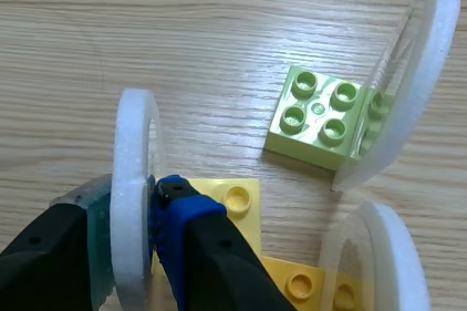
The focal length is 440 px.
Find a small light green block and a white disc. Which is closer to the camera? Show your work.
Small light green block: at (318, 109), depth ≈ 17.6 cm
White disc: at (131, 252), depth ≈ 9.8 cm
Compare the depths: 9.8 < 17.6
Closer to the camera: white disc
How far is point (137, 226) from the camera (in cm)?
9.7
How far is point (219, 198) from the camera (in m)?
0.17
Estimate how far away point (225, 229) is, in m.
0.10
